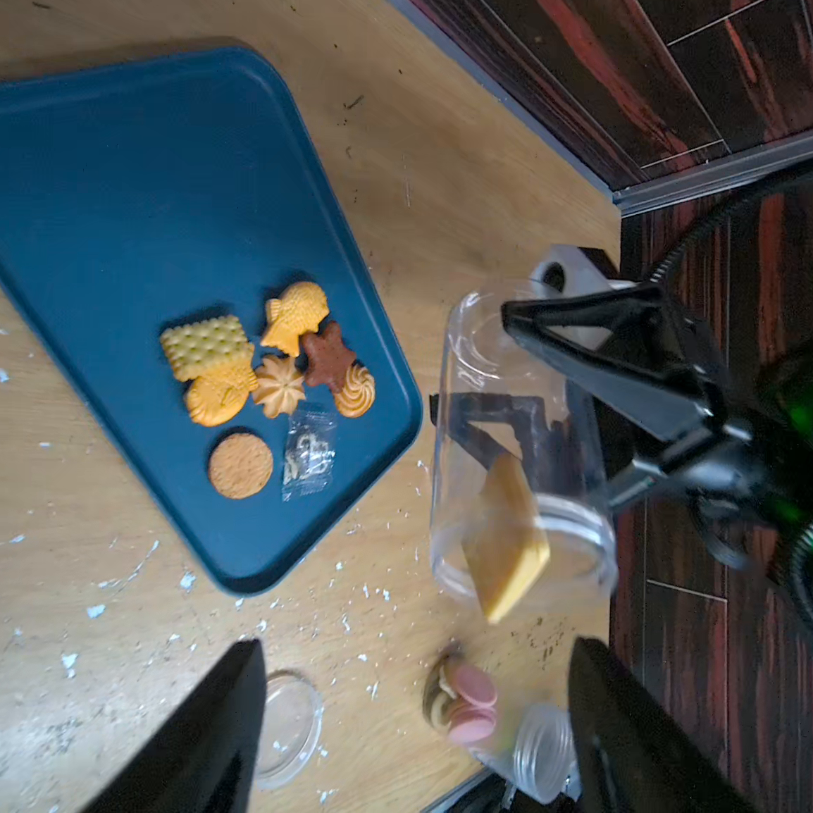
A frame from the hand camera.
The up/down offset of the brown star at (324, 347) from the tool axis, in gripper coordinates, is 0.044 m down.
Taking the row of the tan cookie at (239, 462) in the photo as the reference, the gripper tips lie below it.
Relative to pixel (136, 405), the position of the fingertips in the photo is lower.
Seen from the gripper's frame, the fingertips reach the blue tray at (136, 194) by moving 0.166 m left, 0.060 m up and 0.247 m forward.
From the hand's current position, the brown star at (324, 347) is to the left.
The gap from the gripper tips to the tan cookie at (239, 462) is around 0.256 m.
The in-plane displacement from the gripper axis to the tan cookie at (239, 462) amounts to 0.115 m left and 0.096 m down.
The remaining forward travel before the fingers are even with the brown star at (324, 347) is 0.273 m.
